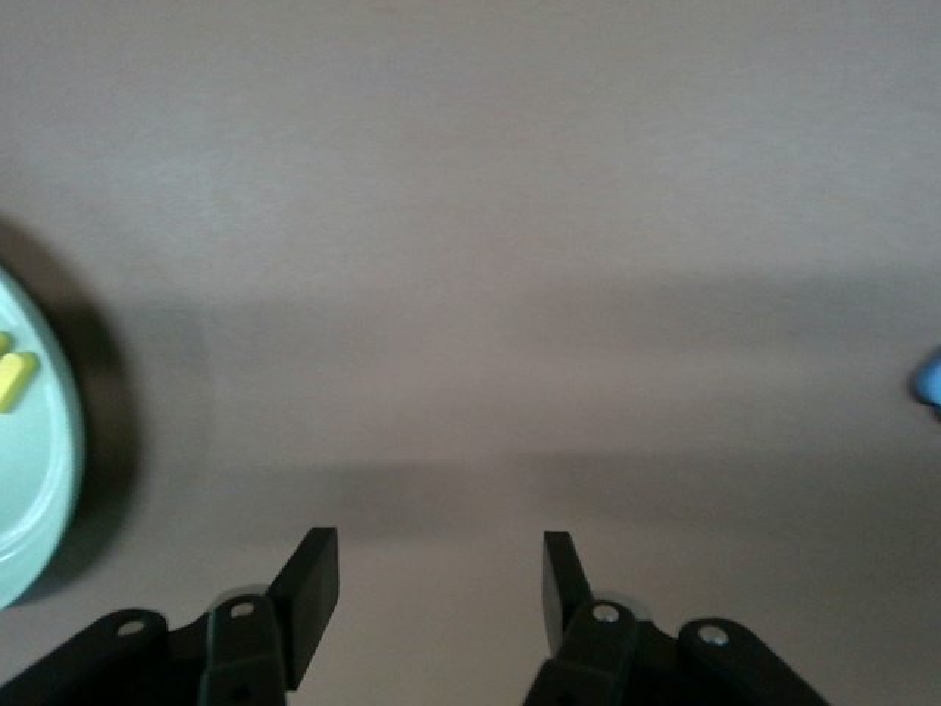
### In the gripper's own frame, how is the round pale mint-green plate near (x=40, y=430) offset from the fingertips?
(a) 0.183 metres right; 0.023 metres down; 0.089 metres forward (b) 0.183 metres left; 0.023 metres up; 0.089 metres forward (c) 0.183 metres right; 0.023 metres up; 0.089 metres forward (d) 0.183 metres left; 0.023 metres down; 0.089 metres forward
b

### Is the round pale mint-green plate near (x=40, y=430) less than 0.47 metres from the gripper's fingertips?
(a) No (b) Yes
b

